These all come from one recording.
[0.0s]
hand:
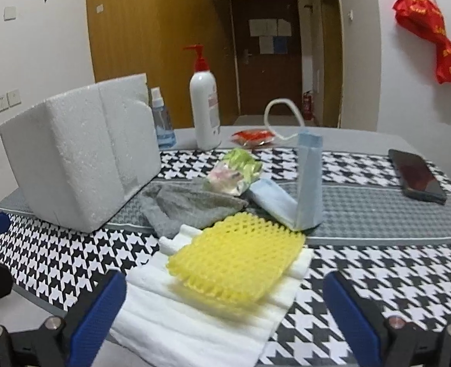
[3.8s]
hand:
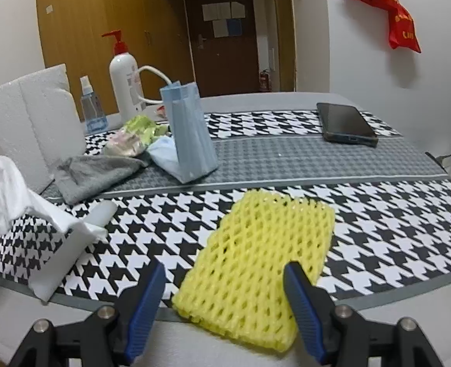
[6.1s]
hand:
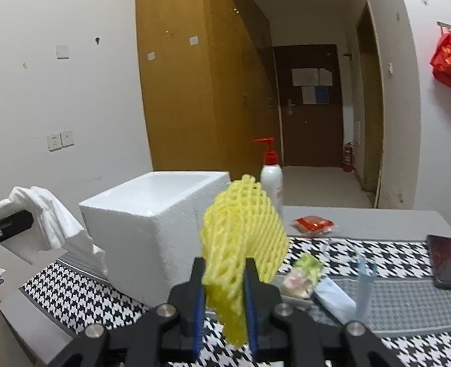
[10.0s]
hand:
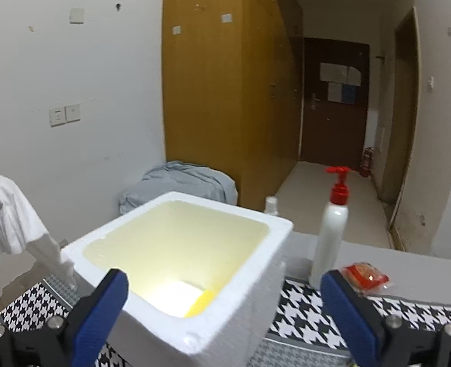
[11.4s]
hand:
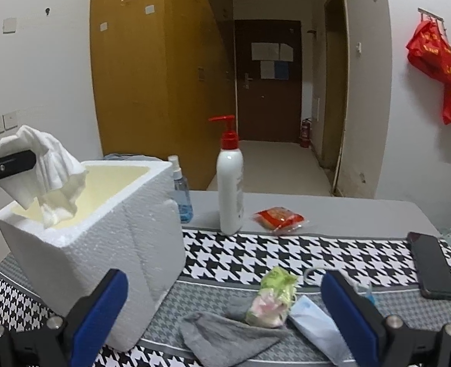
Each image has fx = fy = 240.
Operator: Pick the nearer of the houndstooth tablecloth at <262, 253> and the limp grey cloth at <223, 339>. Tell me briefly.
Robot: That would be the limp grey cloth.
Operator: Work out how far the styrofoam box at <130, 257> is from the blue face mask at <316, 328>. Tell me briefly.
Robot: Around 21.3 cm, point to point.
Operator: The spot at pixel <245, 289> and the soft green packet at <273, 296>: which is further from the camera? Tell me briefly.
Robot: Farther: the spot at pixel <245, 289>
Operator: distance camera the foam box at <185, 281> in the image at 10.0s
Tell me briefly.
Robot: 32.5 cm, roughly.
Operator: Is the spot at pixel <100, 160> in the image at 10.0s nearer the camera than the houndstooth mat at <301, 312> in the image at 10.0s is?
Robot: Nope.
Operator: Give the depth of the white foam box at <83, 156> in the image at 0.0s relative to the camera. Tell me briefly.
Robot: About 22.1 cm from the camera.
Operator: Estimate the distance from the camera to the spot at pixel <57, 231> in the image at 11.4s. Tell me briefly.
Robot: 15.2 cm, roughly.
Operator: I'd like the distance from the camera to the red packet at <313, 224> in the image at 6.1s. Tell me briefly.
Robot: Approximately 46.5 cm.
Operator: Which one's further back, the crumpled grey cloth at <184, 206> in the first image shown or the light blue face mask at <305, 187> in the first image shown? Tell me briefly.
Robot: The crumpled grey cloth is the farther one.
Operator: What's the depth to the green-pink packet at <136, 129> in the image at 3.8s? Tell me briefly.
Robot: About 27.0 cm from the camera.
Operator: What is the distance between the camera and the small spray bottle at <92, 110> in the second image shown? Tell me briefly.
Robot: It's roughly 44.1 cm from the lens.
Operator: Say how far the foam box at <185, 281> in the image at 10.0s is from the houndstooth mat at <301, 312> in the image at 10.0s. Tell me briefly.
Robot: It comes to 18.1 cm.
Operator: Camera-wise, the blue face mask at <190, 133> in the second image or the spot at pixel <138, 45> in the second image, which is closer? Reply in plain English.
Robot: Looks like the blue face mask at <190, 133> in the second image.
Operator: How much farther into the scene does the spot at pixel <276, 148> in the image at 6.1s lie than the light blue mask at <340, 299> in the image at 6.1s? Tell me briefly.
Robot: Roughly 322.9 cm.
